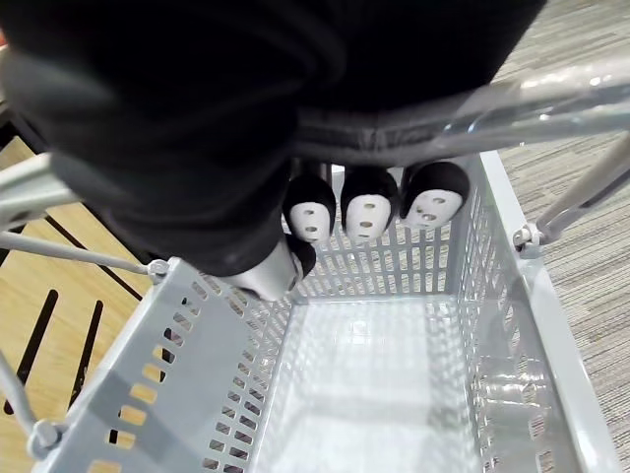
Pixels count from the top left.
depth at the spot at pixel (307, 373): 35.9 centimetres
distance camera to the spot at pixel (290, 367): 36.5 centimetres
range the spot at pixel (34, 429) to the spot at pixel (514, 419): 29.0 centimetres
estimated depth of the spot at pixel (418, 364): 33.3 centimetres
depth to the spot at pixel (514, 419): 18.2 centimetres
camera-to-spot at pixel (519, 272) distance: 15.0 centimetres
